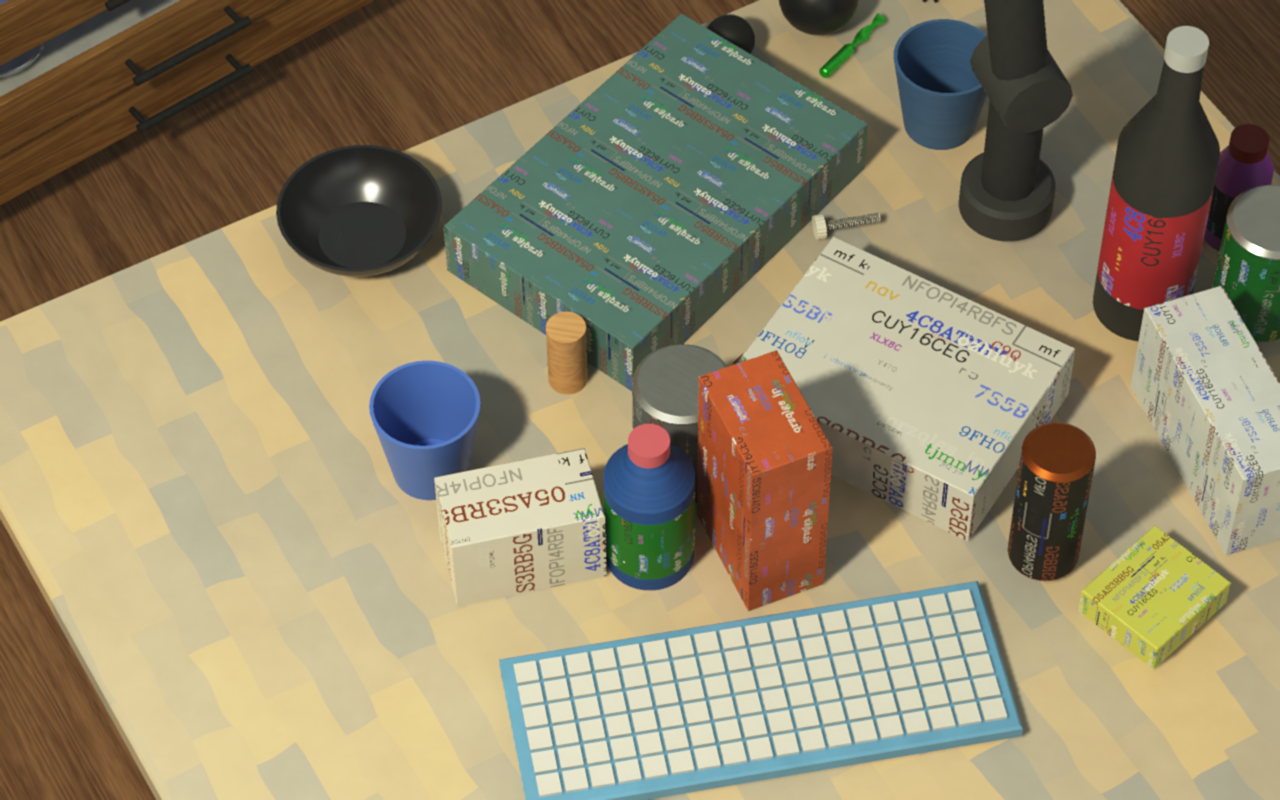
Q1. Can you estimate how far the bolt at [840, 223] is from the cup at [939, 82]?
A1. 17cm

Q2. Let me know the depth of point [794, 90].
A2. 270cm

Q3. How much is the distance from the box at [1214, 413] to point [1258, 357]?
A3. 6cm

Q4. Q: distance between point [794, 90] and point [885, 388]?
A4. 31cm

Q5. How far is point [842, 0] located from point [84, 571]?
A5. 79cm

